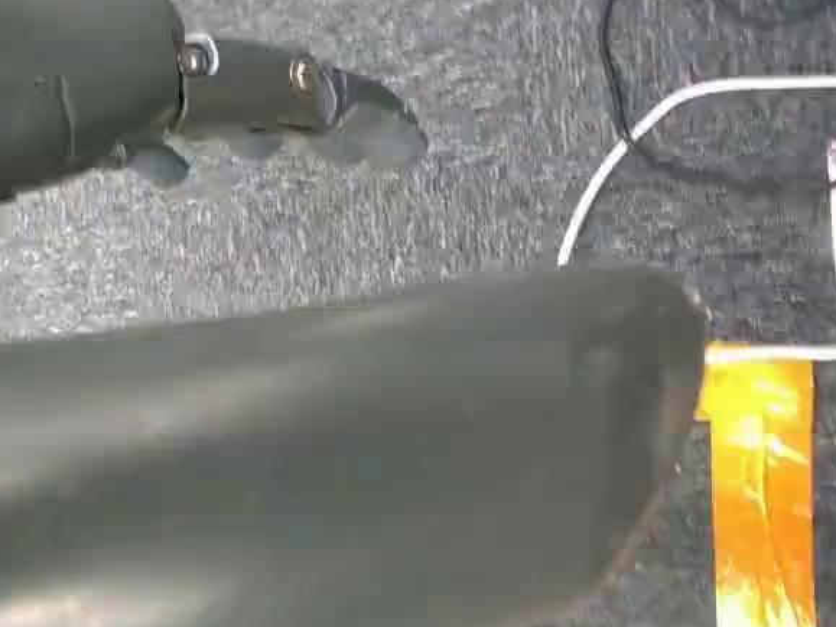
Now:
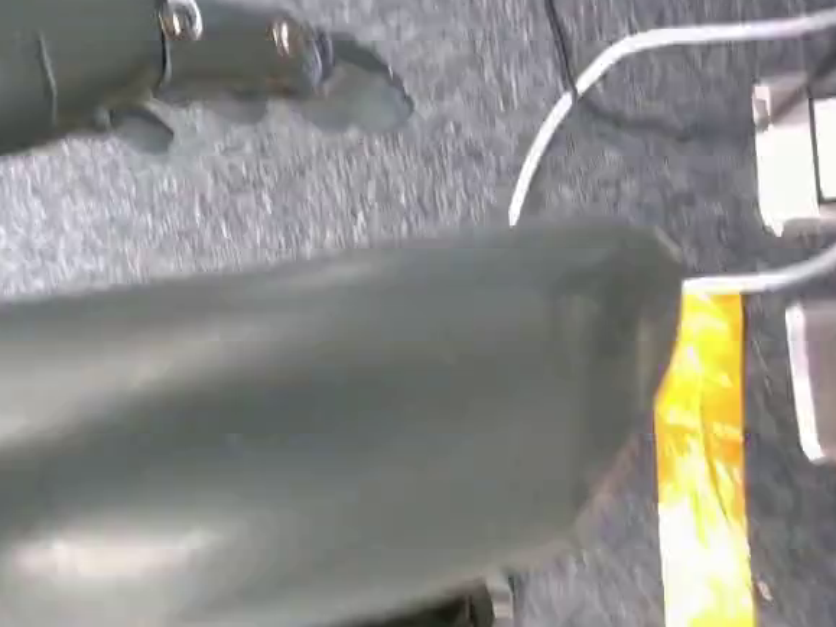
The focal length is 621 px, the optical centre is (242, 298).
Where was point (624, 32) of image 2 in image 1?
[685, 79]
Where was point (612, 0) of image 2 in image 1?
[673, 46]
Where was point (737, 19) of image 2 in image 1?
[810, 68]
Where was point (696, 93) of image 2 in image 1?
[763, 144]
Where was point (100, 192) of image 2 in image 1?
[133, 222]
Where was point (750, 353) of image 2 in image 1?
[821, 426]
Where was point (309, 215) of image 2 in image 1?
[345, 255]
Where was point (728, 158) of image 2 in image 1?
[798, 214]
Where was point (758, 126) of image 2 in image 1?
[834, 182]
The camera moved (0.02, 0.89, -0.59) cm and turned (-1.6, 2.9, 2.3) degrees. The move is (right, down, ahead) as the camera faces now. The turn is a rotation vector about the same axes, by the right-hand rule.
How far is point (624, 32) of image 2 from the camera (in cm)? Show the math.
Same point in image 1: (685, 79)
Lens distortion: small
Corrected for the turn = (685, 79) rotated by (1.6, -2.9, -2.3) degrees = (634, 50)
Parallax in y = 50 − 32 = 18 px
Pixels from centre = 50 − 298 = -248 px
Depth = (focal length × move down − pixels from centre × move ahead) ÷ parallax = (621 × 0.89 − (-248) × (-0.59)) ÷ 18 = (552.69 − 146.32) ÷ 18 = 406.37 ÷ 18 = 22.6 cm
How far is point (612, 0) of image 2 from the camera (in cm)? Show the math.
Same point in image 1: (673, 46)
Lens distortion: small
Corrected for the turn = (673, 46) rotated by (1.6, -2.9, -2.3) degrees = (622, 18)
Parallax in y = 18 − 0 = 18 px
Pixels from centre = 18 − 298 = -280 px
Depth = (focal length × move down − pixels from centre × move ahead) ÷ parallax = (621 × 0.89 − (-280) × (-0.59)) ÷ 18 = (552.69 − 165.2) ÷ 18 = 387.49 ÷ 18 = 21.5 cm
